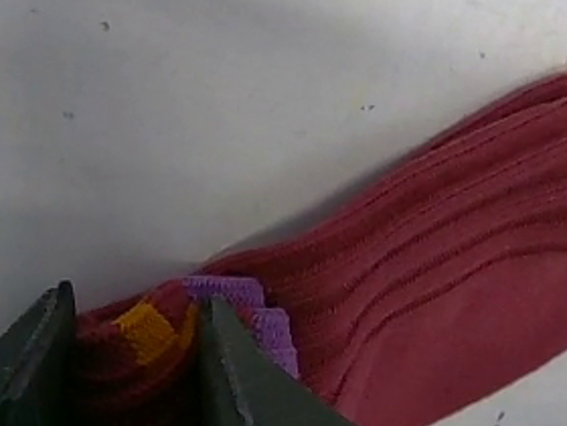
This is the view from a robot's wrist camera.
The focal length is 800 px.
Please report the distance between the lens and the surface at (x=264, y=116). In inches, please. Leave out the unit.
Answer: 6.4
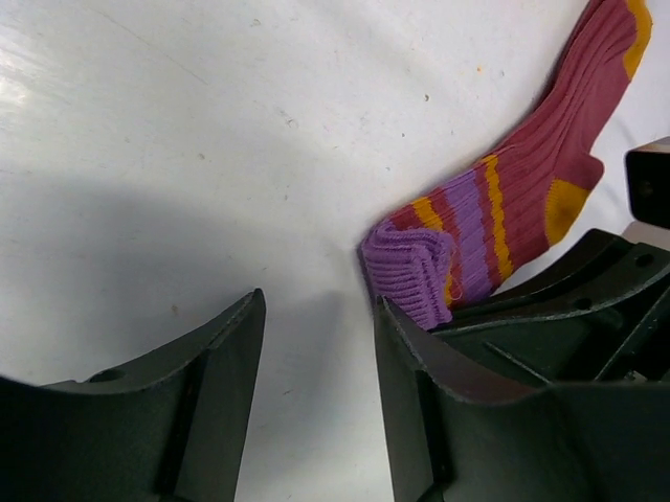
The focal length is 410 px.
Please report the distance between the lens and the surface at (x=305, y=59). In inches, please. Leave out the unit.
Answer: 5.8
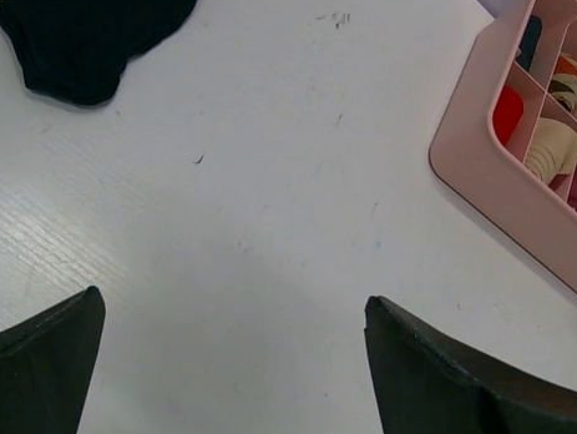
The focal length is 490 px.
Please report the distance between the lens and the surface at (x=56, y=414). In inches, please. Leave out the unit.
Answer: 4.3
